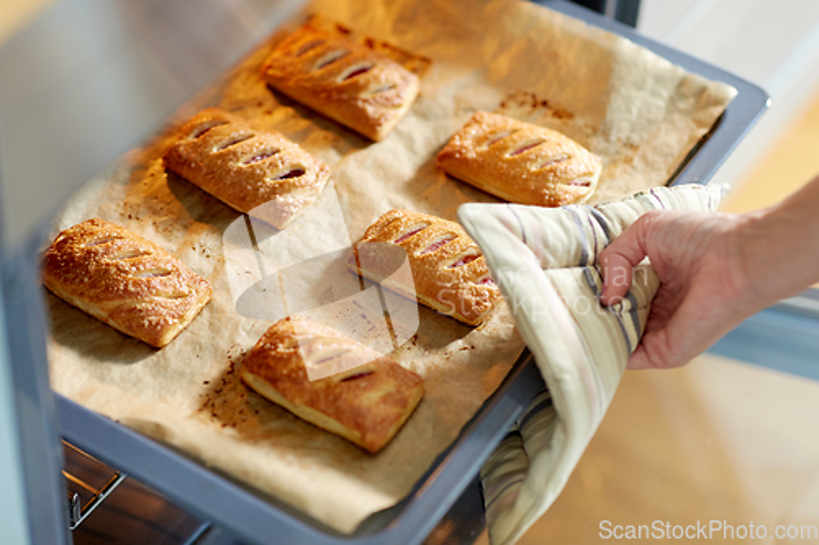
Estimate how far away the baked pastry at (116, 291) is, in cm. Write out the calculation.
Edge pixels: (53, 242), (194, 318)
Physical size ≈ 9.7 cm
Apparent size = √((194 − 53)² + (318 − 242)²) = 160 px
Focal length ≈ 1520 px
Distance = focal length × physical size / apparent size = 1520 × 9.7 / 160 = 92.1 cm
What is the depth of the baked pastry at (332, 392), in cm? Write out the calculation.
Edge pixels: (256, 342), (406, 420)
Physical size ≈ 9.8 cm
Apparent size = √((406 − 256)² + (420 − 342)²) = 169 px
Distance = focal length × physical size / apparent size = 1520 × 9.8 / 169 = 88.1 cm
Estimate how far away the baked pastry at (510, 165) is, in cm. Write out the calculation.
Edge pixels: (449, 139), (596, 188)
Physical size ≈ 10.2 cm
Apparent size = √((596 − 449)² + (188 − 139)²) = 155 px
Distance = focal length × physical size / apparent size = 1520 × 10.2 / 155 = 100.0 cm
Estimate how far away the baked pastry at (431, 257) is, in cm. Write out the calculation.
Edge pixels: (384, 213), (487, 318)
Physical size ≈ 9.1 cm
Apparent size = √((487 − 384)² + (318 − 213)²) = 147 px
Distance = focal length × physical size / apparent size = 1520 × 9.1 / 147 = 94.1 cm
